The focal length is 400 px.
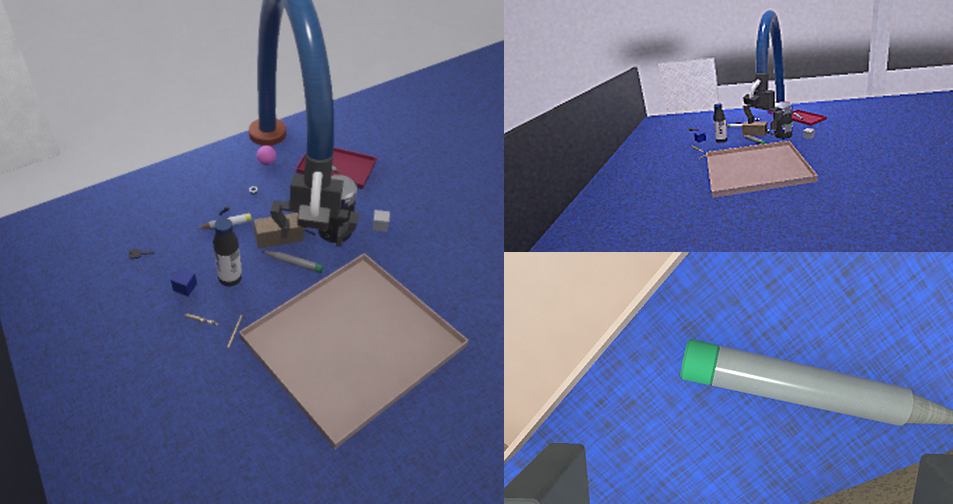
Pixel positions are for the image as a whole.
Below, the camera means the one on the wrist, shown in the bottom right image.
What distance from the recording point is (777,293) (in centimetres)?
15.7

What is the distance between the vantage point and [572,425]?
0.171 meters

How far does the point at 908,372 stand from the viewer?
16.6 centimetres

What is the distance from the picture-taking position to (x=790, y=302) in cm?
15.8

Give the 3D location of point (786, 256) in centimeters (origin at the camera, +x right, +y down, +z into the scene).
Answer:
(2.2, -4.7, 15.4)

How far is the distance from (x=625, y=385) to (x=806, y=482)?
9.0cm

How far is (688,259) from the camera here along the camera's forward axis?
15.4cm

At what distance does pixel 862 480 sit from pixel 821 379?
2.32 inches

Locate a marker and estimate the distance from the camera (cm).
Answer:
(811, 386), 15.1 cm

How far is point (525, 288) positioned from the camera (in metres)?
0.154

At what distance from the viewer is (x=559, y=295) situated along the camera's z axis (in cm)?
15.5

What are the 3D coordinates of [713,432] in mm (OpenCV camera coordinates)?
(-6, 23, 172)

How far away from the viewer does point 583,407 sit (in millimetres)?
169

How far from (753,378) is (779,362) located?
0.013m
